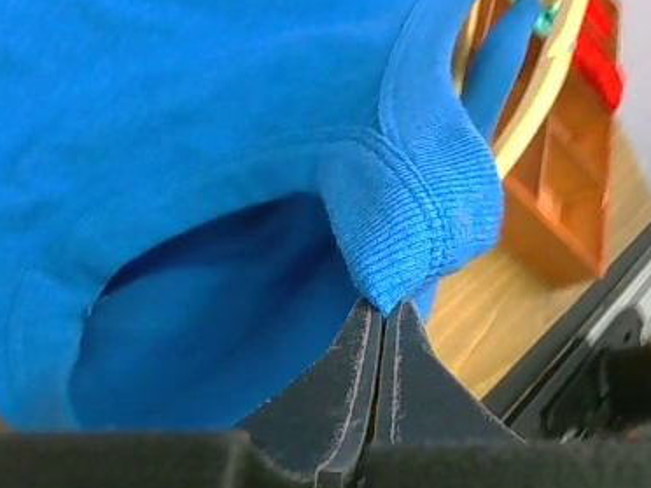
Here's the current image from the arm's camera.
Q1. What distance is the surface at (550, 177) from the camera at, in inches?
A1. approximately 21.5 in

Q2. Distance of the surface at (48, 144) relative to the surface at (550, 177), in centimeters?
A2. approximately 39.2 cm

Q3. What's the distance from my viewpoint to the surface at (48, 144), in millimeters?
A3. approximately 290 mm

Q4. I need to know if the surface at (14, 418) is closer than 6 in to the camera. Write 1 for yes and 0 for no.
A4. 0

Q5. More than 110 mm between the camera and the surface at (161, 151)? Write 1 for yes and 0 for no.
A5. 1

